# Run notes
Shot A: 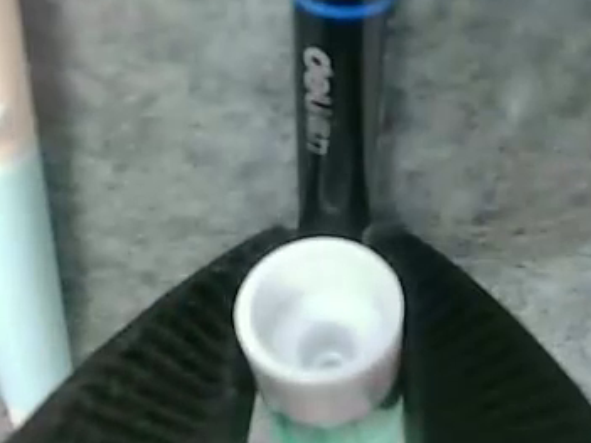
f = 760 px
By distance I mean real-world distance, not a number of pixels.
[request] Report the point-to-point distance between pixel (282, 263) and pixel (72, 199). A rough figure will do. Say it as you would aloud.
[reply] Four centimetres
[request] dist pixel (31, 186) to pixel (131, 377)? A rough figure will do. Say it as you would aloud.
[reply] Four centimetres
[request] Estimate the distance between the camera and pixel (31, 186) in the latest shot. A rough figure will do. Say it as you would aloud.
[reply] Twelve centimetres
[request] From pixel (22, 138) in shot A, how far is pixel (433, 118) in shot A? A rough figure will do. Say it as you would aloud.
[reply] Six centimetres
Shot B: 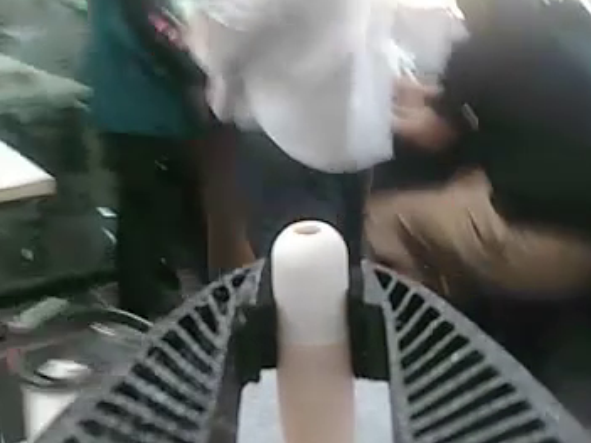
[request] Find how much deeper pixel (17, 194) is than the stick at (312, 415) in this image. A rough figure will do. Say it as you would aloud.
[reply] One hundred seventeen centimetres
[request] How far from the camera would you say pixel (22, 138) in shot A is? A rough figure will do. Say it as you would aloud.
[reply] Eleven centimetres
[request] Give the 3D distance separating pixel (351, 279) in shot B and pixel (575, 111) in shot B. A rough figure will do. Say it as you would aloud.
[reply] One hundred thirty-six centimetres
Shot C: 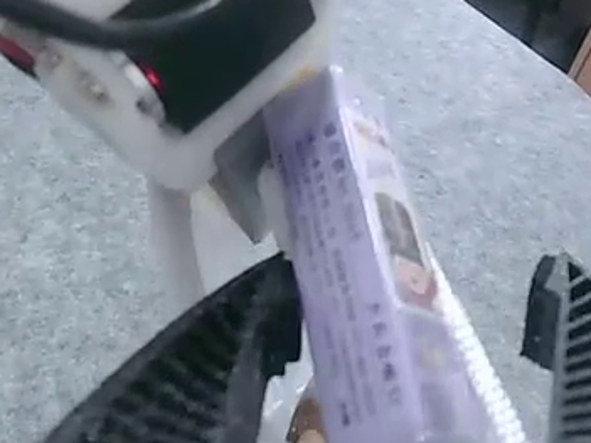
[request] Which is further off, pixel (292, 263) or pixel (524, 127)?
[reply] Pixel (524, 127)
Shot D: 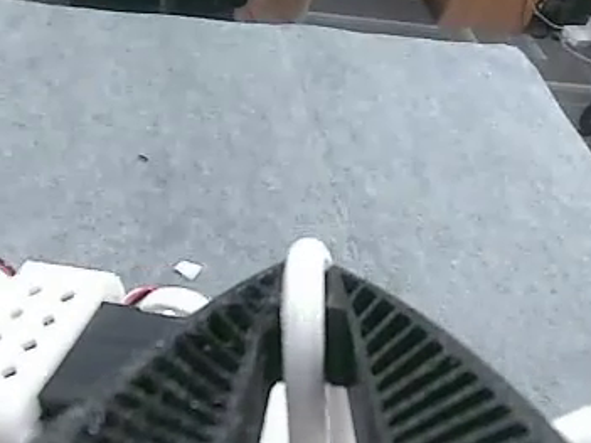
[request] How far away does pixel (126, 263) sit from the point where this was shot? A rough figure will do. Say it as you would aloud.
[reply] Forty-eight centimetres
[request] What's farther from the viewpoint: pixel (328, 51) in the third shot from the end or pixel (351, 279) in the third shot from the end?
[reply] Pixel (328, 51) in the third shot from the end
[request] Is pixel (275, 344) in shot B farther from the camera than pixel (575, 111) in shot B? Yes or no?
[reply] No
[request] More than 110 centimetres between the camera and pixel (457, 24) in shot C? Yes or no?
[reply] No
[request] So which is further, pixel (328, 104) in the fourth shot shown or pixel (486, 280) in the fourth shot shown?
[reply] Pixel (328, 104) in the fourth shot shown
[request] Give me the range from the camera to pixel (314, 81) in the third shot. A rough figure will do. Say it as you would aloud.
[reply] Fourteen centimetres
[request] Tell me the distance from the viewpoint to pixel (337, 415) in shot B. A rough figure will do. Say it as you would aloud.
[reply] Fourteen centimetres
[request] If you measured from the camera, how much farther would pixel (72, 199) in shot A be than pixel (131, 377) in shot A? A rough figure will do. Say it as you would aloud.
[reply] Three centimetres
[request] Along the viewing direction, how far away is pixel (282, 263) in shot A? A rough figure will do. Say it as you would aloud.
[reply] Eleven centimetres
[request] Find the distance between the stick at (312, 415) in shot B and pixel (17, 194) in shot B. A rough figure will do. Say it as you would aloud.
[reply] One hundred twenty-six centimetres
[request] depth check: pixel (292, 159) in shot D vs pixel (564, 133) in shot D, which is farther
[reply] Pixel (564, 133) in shot D
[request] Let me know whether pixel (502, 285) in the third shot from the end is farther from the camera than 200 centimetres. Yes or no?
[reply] No
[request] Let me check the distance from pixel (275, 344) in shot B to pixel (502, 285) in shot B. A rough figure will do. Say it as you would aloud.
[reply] One hundred forty-three centimetres
